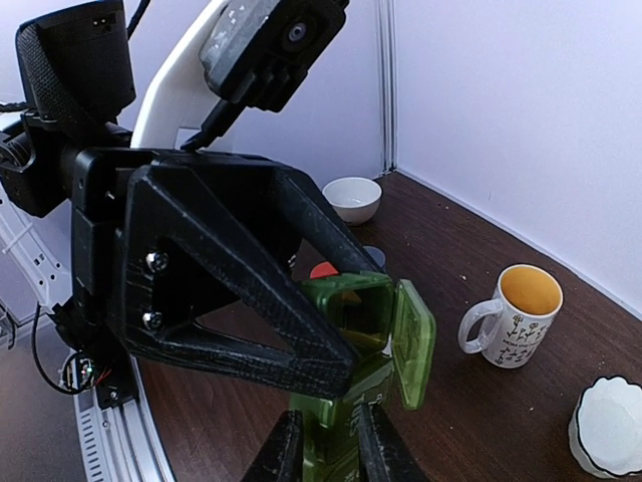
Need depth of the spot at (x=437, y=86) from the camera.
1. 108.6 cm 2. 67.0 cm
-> 2.
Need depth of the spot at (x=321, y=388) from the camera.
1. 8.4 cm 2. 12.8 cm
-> 1.
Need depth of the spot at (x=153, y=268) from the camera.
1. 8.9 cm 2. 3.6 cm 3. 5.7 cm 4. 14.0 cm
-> 1.
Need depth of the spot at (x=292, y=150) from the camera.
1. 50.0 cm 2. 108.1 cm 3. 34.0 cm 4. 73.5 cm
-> 4.
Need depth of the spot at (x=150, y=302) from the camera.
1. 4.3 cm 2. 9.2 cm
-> 2.
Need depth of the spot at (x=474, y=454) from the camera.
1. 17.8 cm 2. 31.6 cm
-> 2.
